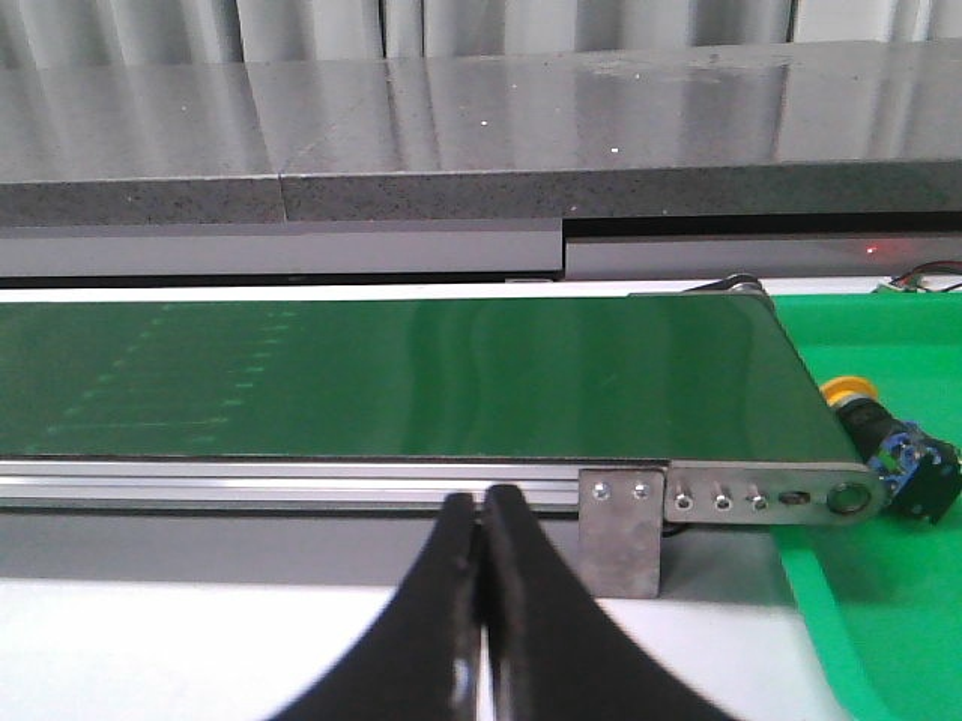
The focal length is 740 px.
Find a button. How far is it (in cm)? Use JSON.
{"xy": [889, 440], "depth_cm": 34.6}
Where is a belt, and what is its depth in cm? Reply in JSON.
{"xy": [391, 374], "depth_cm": 35.9}
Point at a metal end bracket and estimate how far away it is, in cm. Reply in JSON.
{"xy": [722, 496], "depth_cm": 28.7}
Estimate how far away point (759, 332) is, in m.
0.38
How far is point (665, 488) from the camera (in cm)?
29.2
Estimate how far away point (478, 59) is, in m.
1.07
